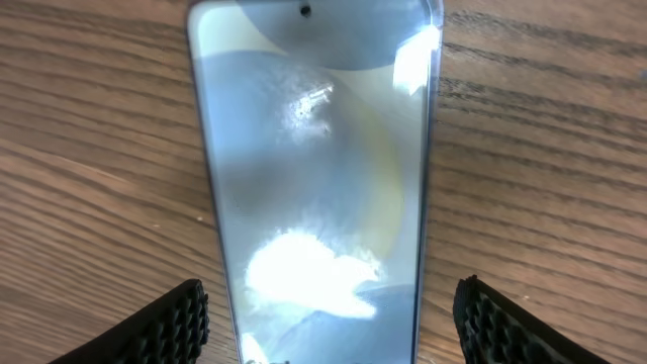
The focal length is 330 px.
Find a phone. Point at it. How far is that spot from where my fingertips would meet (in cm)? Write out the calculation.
Where the fingertips would meet: at (321, 299), depth ~ 9.5 cm
Phone: at (315, 70), depth ~ 10.4 cm
Ahead = object depth - fingertip depth = 10.4 - 9.5 = 0.9 cm
Right of the fingertips ~ -0.2 cm
Down from the fingertips ~ -6.9 cm
Straight-line distance = sqrt(ahead**2 + right**2 + down**2) = sqrt(0.9**2 + (-0.2)**2 + (-6.9)**2) = 7.0 cm
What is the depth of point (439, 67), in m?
0.109
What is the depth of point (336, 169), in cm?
11.4
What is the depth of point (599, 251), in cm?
12.3
